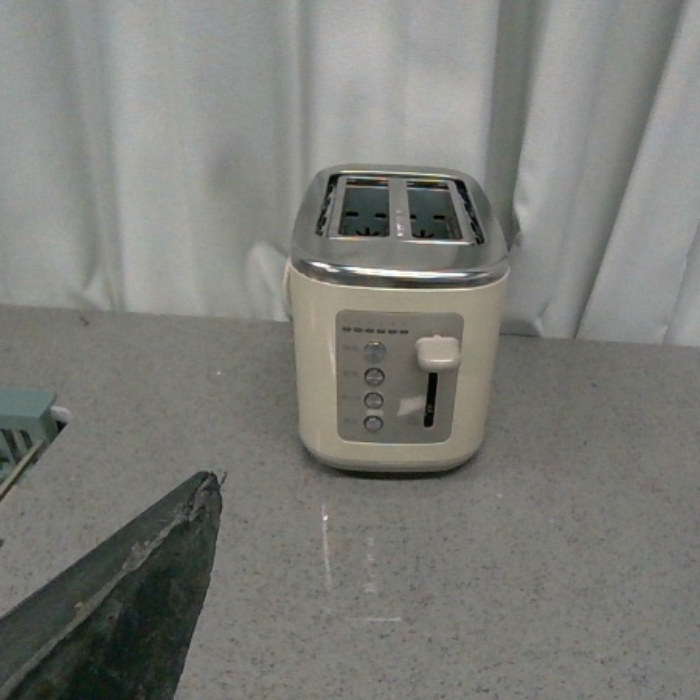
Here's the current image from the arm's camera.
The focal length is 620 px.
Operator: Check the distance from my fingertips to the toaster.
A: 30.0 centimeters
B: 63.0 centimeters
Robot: A
